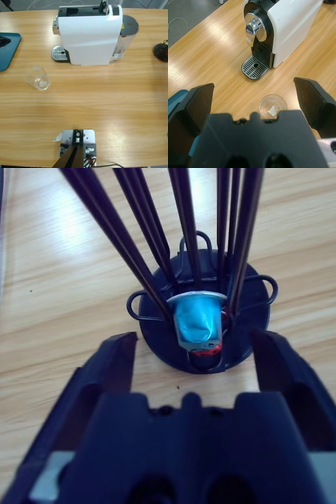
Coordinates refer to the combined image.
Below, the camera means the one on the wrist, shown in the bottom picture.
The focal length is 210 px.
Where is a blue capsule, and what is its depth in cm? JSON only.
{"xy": [198, 321], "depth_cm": 10.7}
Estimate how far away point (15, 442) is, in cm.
17.8
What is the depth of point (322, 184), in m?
0.197
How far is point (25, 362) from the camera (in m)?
0.194
